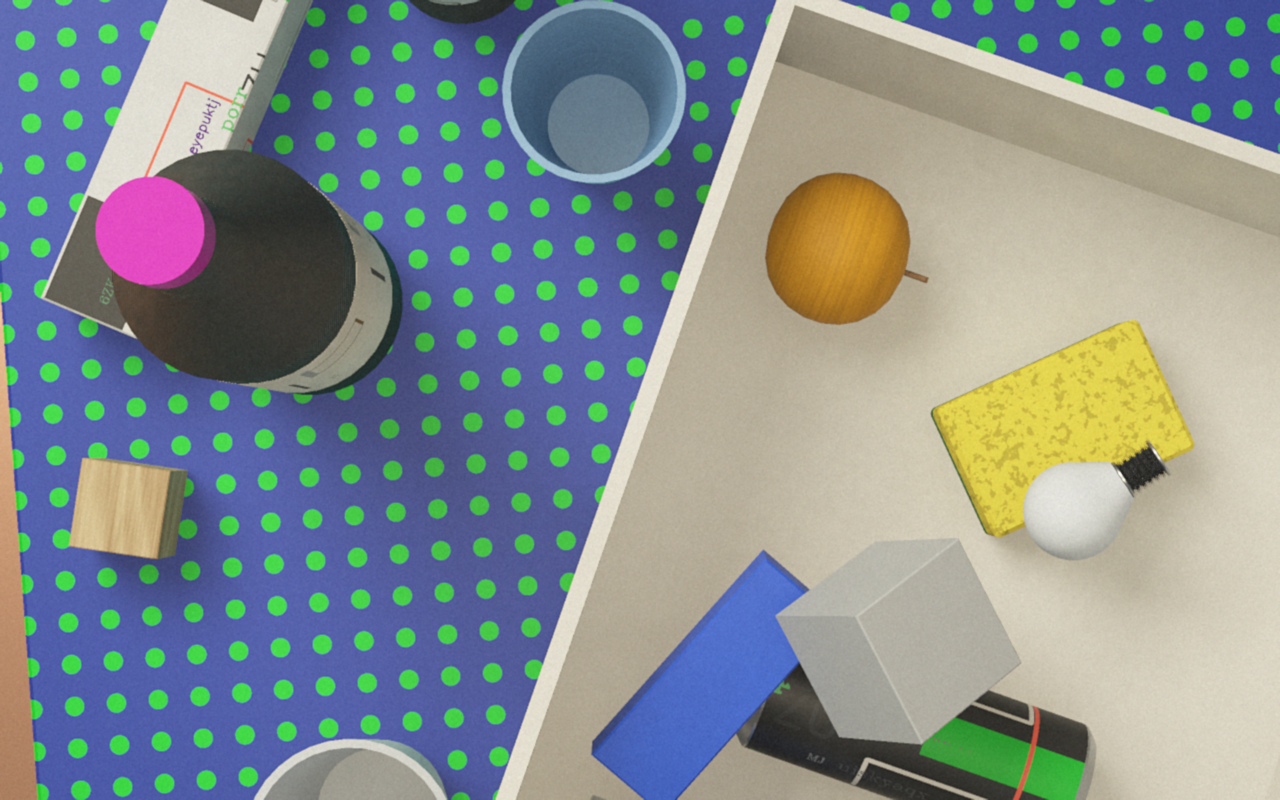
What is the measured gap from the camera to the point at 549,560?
921mm

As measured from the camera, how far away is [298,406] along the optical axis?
92.3 centimetres

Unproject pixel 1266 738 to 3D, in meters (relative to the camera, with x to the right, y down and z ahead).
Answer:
(0.255, 0.138, 0.917)

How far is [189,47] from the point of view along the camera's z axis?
884 millimetres

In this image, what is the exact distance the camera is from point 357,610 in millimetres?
921

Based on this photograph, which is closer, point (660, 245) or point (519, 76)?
point (519, 76)

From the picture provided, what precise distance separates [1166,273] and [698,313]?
19.2 cm

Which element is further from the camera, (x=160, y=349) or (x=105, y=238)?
(x=160, y=349)

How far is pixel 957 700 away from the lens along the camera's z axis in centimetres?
80.1

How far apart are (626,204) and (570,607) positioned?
198 millimetres

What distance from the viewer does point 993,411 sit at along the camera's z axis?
35.12 inches

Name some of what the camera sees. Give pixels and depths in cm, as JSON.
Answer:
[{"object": "cup", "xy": [594, 91], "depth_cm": 92.2}, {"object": "block", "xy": [899, 640], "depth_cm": 79.1}]

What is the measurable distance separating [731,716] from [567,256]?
0.671 feet

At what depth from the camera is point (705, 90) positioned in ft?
3.038

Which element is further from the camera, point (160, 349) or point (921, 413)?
point (921, 413)

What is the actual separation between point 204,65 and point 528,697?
28.4 cm

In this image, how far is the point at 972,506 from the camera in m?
0.919

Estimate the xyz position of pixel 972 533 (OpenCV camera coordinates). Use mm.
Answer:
(135, 54, 919)
